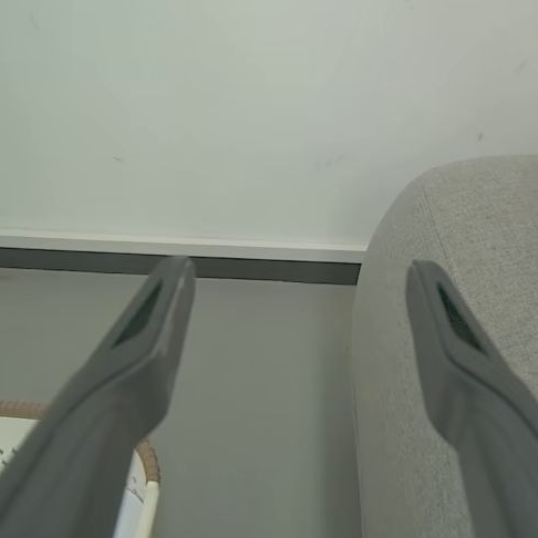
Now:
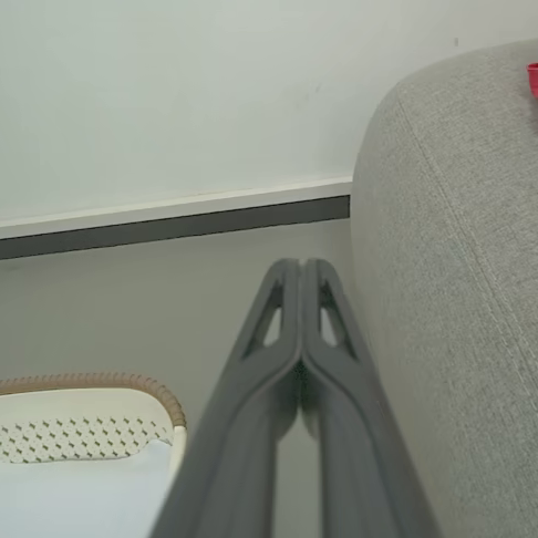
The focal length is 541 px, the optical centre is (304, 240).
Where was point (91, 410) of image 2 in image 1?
hidden
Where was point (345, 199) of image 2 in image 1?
[355, 268]
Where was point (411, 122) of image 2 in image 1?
[435, 217]
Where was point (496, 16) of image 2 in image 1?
[523, 119]
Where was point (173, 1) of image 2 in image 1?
[218, 53]
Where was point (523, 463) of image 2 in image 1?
out of view
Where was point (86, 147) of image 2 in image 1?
[105, 174]
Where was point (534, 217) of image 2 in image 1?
out of view
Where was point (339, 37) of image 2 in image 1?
[370, 113]
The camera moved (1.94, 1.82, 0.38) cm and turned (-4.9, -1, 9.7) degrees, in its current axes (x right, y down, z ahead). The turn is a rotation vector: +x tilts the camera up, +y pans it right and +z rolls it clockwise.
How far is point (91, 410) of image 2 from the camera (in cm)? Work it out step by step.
Match in image 1: hidden, so can't triangulate
Depth ~ 48.6 cm
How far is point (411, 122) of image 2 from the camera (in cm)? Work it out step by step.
Match in image 1: (435, 217)
Lens distortion: small
Corrected for the turn = (435, 217) rotated by (4.9, 1, -9.7) degrees = (436, 147)
Parallax in x = 436 - 411 = 25 px
Pixels from centre = 436 - 304 = 132 px
Depth = (focal length * move right - pixels from centre * move ahead) / parallax = (541 * 1.94 - 132 * 0.38) / 25 = (1049.54 - 50.16) / 25 = 999.38 / 25 = 40.0 cm
